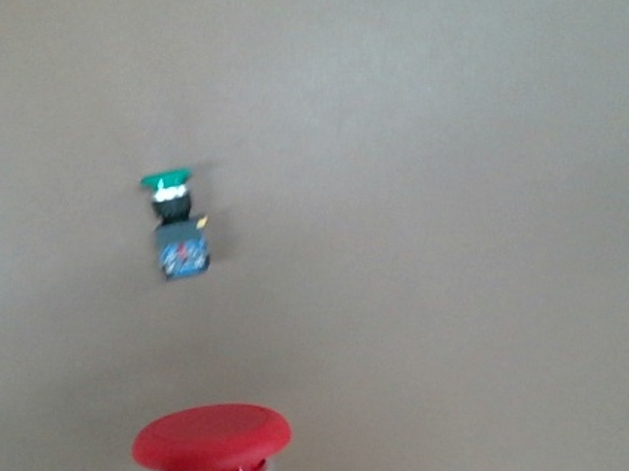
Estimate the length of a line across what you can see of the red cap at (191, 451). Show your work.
Physical size ≈ 3.9 cm
Opposite edges: (136, 459), (289, 437)
Size in pixels = √((289 − 136)² + (459 − 437)²) = 155 px
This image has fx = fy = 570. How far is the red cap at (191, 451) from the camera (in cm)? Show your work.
Depth = focal length × physical size ÷ size in pixels = 570 × 3.9 ÷ 155 = 14.3 cm
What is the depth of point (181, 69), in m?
0.423
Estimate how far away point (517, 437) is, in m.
0.500
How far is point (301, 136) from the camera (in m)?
0.435
